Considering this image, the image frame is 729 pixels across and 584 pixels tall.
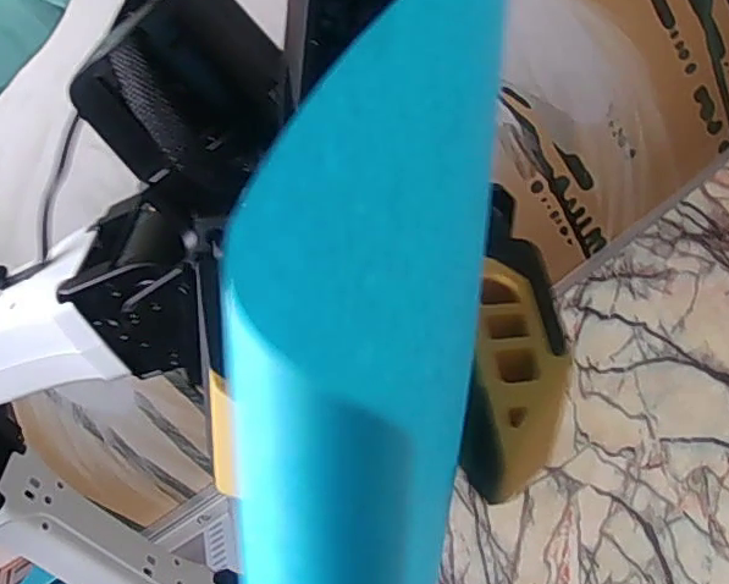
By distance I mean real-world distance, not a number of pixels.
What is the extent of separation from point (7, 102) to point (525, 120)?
19.61 inches

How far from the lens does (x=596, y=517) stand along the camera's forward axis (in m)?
0.61

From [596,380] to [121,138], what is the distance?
1.728ft

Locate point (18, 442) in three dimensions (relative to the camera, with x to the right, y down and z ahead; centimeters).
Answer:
(-22.8, 10.2, 50.4)

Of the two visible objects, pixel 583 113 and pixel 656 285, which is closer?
pixel 656 285

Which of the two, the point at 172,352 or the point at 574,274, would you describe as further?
the point at 574,274

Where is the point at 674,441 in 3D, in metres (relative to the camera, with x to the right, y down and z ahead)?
(0.247, 0.121, 0.614)

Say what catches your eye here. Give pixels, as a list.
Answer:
- sheet (354, 347)

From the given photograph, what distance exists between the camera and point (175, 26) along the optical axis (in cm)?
26.5

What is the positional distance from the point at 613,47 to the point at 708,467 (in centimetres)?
43.2

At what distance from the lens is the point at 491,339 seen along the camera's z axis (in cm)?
20.5

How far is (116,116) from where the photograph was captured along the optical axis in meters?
0.29

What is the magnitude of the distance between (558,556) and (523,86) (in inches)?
17.49

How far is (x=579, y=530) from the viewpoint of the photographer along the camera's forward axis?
0.61 metres

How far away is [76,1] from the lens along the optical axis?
2.135ft

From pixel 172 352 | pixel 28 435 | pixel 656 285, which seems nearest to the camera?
pixel 172 352

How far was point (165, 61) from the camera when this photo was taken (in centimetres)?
27.0

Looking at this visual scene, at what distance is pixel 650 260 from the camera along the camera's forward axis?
76.8cm
